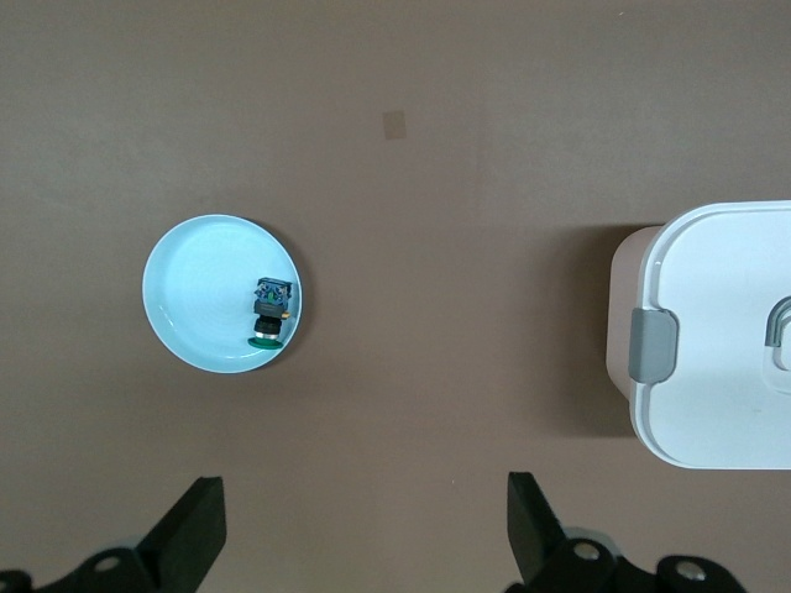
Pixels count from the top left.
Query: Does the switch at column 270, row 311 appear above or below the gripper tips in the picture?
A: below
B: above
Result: B
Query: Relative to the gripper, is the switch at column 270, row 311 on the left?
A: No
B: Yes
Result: B
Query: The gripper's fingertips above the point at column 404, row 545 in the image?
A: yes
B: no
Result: A
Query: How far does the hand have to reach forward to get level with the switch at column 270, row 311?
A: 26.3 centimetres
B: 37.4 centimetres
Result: B
